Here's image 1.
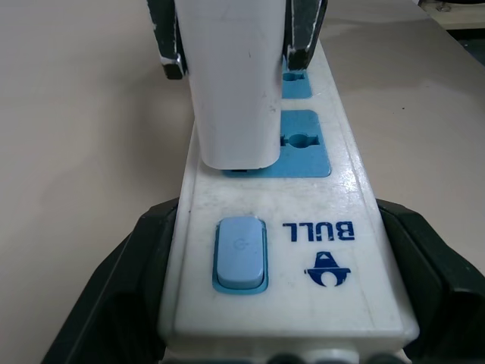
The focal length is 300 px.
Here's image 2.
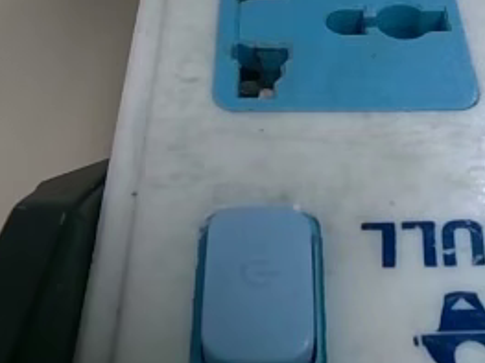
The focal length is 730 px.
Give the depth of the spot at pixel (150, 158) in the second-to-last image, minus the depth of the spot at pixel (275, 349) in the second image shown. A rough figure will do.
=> 9 cm
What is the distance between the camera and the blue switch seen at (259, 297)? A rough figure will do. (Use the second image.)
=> 7 cm
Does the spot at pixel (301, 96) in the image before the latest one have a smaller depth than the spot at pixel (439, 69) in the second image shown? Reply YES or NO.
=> NO
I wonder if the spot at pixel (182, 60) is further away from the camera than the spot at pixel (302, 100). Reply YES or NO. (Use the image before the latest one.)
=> NO
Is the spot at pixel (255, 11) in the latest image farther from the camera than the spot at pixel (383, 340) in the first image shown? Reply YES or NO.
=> YES
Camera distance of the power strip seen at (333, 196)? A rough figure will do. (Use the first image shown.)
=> 8 cm
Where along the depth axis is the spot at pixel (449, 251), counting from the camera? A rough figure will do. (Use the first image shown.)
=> 7 cm
